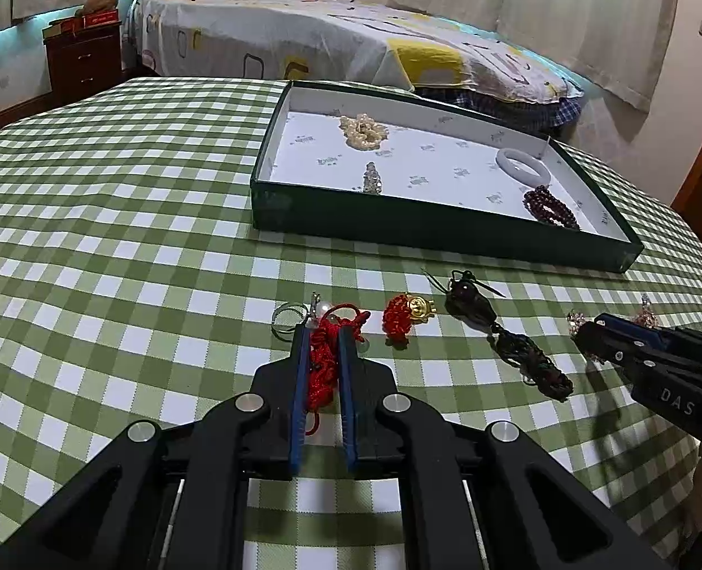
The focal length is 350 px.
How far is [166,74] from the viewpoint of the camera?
1132mm

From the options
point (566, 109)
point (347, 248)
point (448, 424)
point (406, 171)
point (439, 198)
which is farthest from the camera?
point (566, 109)

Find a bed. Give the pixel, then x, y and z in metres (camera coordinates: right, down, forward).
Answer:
[325,33], at (-0.041, -0.467, 0.527)

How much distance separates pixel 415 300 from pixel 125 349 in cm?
14.6

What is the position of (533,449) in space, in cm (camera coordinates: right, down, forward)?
(4.1, 3.7, 6.3)

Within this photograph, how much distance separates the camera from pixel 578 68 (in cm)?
113.7

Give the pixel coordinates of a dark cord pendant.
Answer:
[505,335]

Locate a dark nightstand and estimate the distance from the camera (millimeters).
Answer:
[84,56], 1124 millimeters

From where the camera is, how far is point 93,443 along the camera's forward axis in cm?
10.2

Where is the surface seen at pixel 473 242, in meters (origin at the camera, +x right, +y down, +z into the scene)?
(0.080, -0.026, 0.217)

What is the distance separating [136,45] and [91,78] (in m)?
0.321

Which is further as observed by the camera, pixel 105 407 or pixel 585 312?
pixel 585 312

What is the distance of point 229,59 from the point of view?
2.505ft

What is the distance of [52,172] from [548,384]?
1.280 ft

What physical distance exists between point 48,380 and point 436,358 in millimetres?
188

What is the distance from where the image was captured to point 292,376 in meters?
0.092

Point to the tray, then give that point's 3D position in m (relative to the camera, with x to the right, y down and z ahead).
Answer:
[437,231], at (0.054, -0.032, 0.208)

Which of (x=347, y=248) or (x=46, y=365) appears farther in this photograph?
(x=347, y=248)

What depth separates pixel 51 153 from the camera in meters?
0.222

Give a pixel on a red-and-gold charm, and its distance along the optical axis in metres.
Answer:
(406, 314), 0.171 metres

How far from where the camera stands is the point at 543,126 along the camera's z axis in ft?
3.826

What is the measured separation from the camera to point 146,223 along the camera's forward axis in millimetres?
189

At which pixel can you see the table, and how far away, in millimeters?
(99, 225), 178 millimeters
